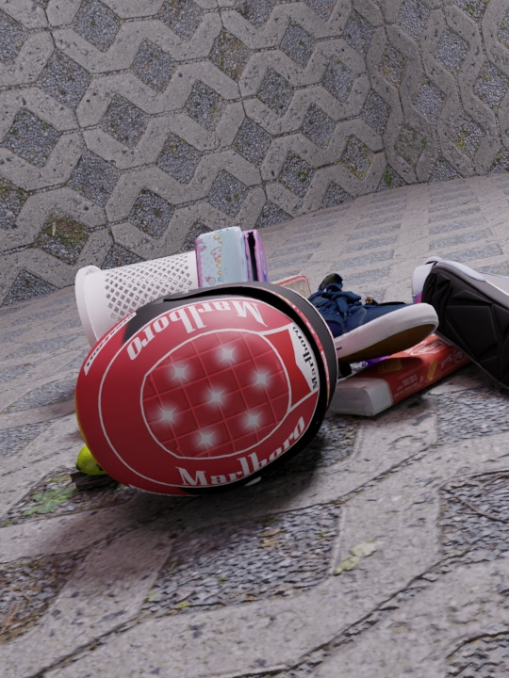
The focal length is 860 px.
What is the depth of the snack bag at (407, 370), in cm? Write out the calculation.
Edges: (331, 412), (453, 345)
Actual size ≈ 16.6 cm
Size in the image = √((453 - 331)² + (412 - 345)²) = 139 px
Depth = focal length × actual size / size in the image = 860 × 16.6 / 139 = 102.7 cm
